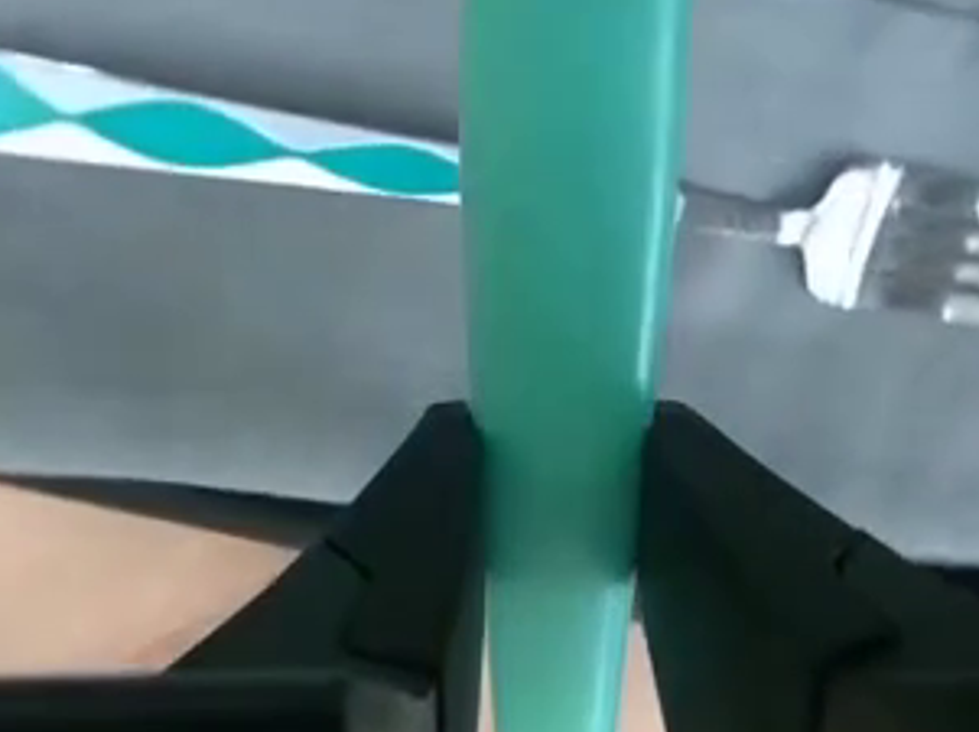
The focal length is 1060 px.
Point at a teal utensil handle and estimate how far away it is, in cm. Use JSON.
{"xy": [577, 190], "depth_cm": 8.2}
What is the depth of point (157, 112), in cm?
19.1
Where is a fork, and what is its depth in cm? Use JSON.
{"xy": [909, 242], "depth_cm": 22.3}
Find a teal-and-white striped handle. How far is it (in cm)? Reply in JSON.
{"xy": [209, 128], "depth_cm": 19.5}
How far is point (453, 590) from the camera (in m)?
0.070
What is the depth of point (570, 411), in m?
0.091
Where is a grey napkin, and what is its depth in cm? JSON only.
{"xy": [160, 222], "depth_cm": 20.1}
